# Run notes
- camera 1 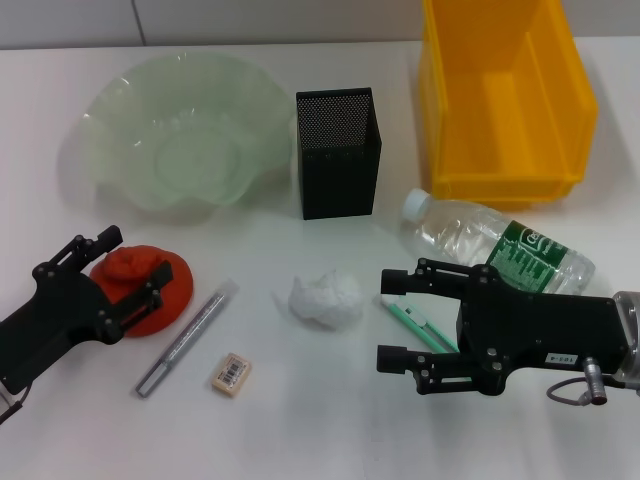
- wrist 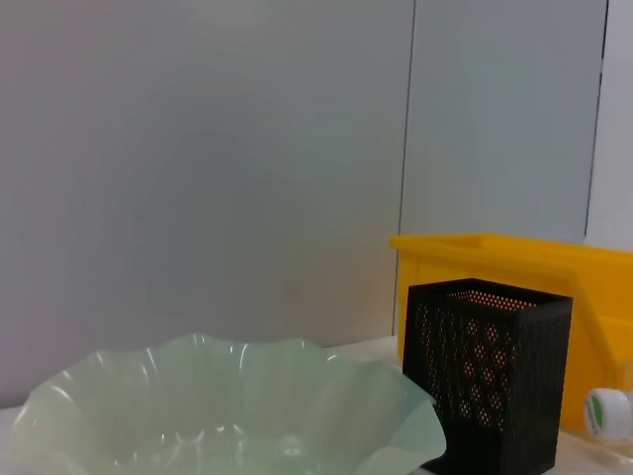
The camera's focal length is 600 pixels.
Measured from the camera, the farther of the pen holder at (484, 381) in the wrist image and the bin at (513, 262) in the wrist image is the bin.
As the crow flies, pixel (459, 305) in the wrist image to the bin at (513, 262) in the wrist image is 5.5 inches.
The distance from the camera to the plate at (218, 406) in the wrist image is 15.1 inches.
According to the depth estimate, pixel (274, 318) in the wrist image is 22.2 inches from the camera.
